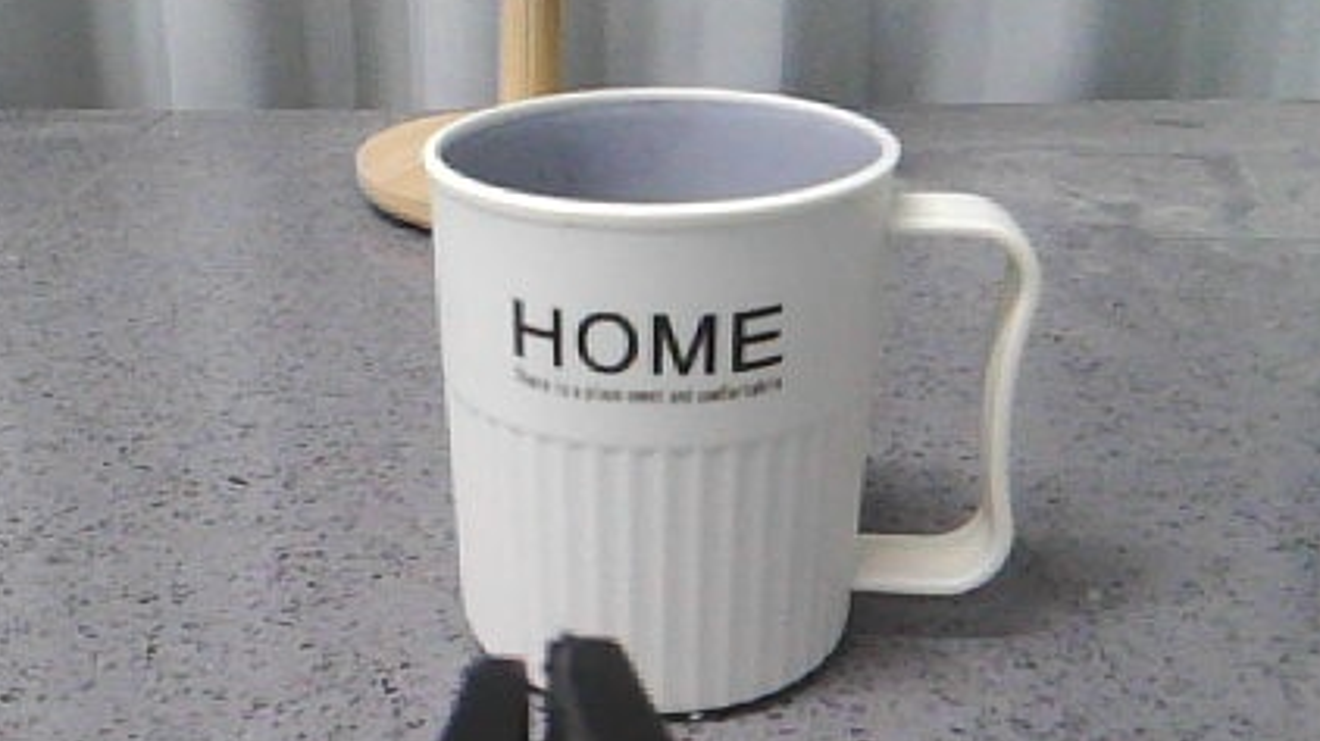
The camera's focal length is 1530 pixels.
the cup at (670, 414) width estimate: 9.9cm
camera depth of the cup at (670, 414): 24.0cm
